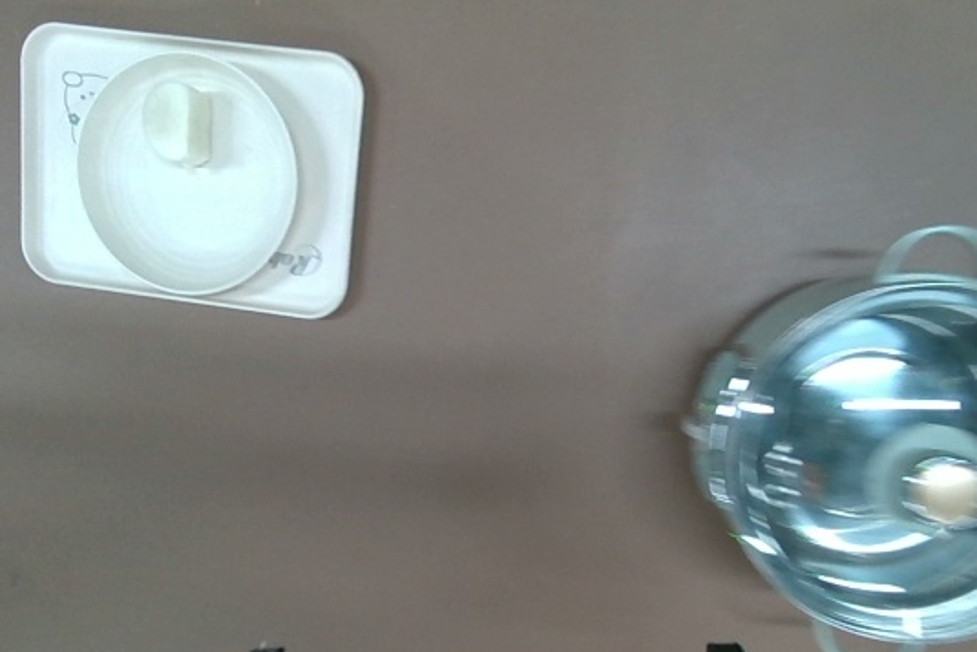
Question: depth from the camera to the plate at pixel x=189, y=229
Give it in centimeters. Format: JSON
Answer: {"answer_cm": 62.1}

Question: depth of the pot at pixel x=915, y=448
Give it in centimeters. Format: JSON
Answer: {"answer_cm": 42.5}

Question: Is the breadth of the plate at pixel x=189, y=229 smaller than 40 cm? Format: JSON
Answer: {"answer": true}

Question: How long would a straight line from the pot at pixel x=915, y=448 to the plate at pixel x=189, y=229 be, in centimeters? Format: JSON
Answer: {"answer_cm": 60.1}

